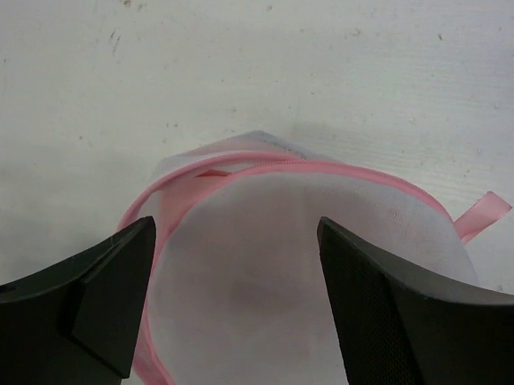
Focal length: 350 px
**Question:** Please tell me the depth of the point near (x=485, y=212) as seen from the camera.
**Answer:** 9.6 in.

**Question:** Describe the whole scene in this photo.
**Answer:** A whitish, somewhat see-through fabric item with pink edging lies on a plain pale surface. Two dark gripper fingers reach in from the lower left and lower right. A short pink tab sticks out on the right side of the item.

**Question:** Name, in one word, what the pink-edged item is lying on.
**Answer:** Surface

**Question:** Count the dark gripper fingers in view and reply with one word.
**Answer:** Two

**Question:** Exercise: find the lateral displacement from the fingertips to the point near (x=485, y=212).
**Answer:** Right 6.9 in.

